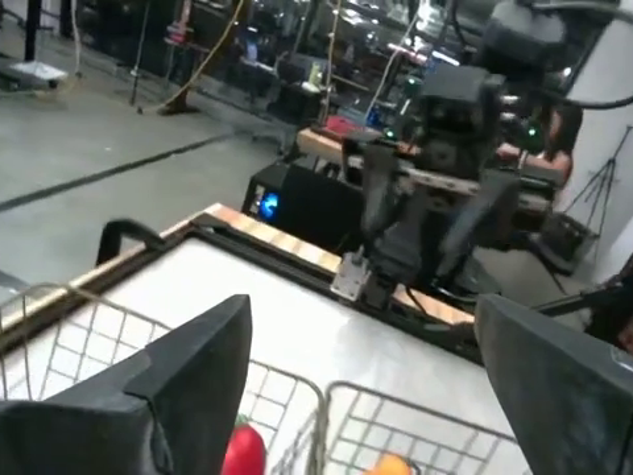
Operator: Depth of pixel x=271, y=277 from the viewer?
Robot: Roughly 0.78 m from the viewpoint.
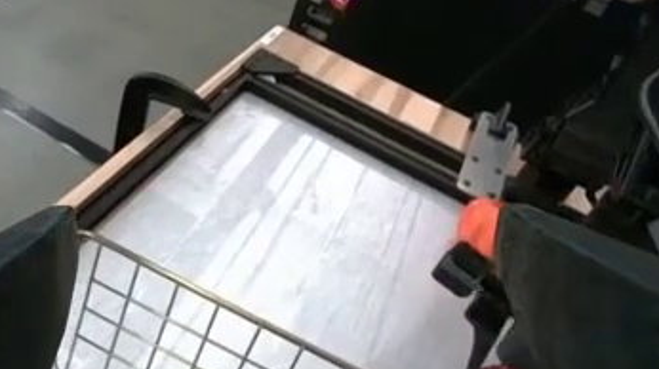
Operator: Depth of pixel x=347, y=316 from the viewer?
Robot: Roughly 0.58 m from the viewpoint.
